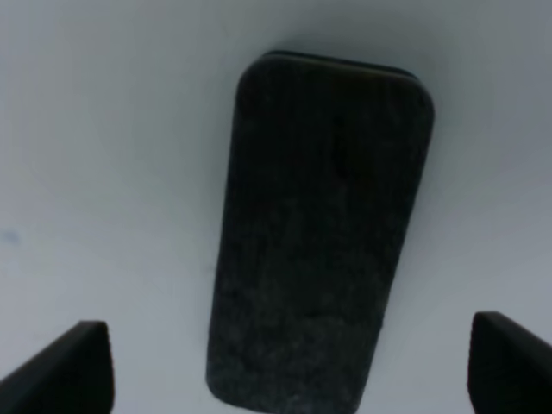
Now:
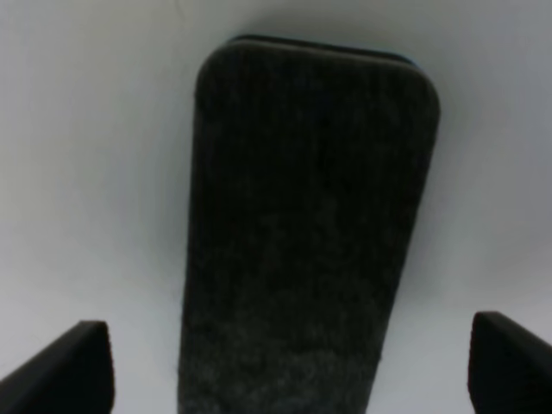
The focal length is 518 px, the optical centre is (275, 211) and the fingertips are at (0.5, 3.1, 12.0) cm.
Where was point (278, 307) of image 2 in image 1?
[295, 276]
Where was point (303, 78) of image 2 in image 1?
[322, 85]
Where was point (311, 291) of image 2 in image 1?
[324, 263]
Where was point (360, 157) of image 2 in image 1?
[368, 149]
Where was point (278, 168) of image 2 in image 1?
[300, 158]
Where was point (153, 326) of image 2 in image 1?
[188, 292]
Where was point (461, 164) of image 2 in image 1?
[456, 157]
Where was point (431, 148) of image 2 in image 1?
[427, 146]
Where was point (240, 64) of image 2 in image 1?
[272, 74]
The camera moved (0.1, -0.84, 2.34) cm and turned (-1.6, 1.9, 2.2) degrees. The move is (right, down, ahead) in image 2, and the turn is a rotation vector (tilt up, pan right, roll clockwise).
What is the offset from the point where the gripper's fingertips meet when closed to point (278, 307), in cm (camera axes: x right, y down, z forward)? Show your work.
Match in image 1: (295, 276)
Lens distortion: small
With the camera's turn undone = (295, 276) rotated by (1.6, -1.9, -2.2) degrees = (280, 261)
Parallax in y = 261 - 307 = -46 px
Pixels from centre = 261 - 211 = 50 px
Depth = (focal length * move down - pixels from centre * move ahead) / parallax = (518 * (-0.84) - 50 * 2.34) / (-46) = (-435.12 - 117) / (-46) = -552.12 / (-46) = 12.0 cm
Right of the camera = (x - centre x) * depth / focal length = (278 - 275) * 12.0 / 518 = 0.1 cm
Down from the camera = (y - centre y) * depth / focal length = (307 - 211) * 12.0 / 518 = 2.2 cm
From the fingertips = (right, down, depth) - fingertips = (0.1, 2.2, 12.0) - (0.5, 3.1, 12.0) = (-0.4, -0.9, 0.0) cm
If I closed now, would that point be between the fingertips? yes
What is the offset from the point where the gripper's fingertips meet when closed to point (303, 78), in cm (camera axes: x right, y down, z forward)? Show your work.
Match in image 1: (322, 85)
Lens distortion: small, but the parallax is too slight for a reliable depth
Depth by eye ~ 10.5 cm
Right of the camera = (x - centre x) * depth / focal length = (303 - 275) * 10.5 / 518 = 0.6 cm
Down from the camera = (y - centre y) * depth / focal length = (78 - 211) * 10.5 / 518 = -2.7 cm
From the fingertips = (right, down, depth) - fingertips = (0.6, -2.7, 10.5) - (0.5, 3.1, 12.0) = (0.1, -5.8, -1.5) cm
If I closed now, would that point be between the fingertips? no
